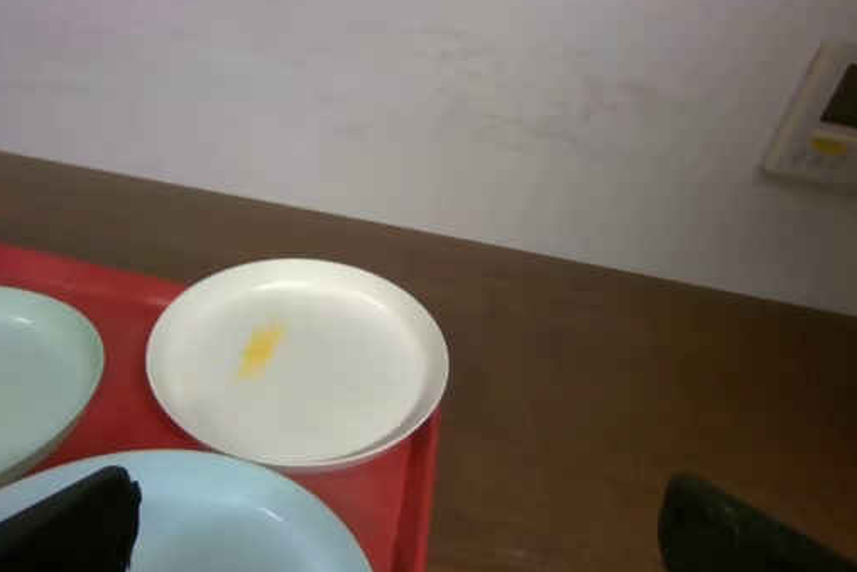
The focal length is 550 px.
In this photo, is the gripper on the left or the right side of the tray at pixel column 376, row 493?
Right.
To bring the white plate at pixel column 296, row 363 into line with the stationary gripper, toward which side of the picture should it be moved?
Right.
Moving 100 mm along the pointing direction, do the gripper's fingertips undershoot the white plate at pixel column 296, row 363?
Yes.
